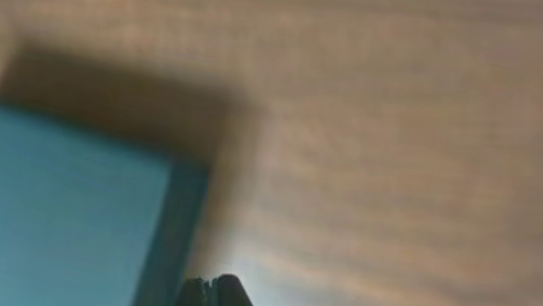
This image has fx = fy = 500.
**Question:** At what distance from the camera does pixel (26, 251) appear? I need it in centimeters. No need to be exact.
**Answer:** 28

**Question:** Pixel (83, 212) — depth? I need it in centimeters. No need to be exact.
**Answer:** 28

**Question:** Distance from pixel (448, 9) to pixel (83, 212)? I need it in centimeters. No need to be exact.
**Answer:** 26

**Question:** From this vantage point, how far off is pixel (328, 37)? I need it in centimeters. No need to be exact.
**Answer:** 34

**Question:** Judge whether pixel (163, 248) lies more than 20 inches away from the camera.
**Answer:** nope

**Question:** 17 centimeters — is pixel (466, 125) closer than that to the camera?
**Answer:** nope

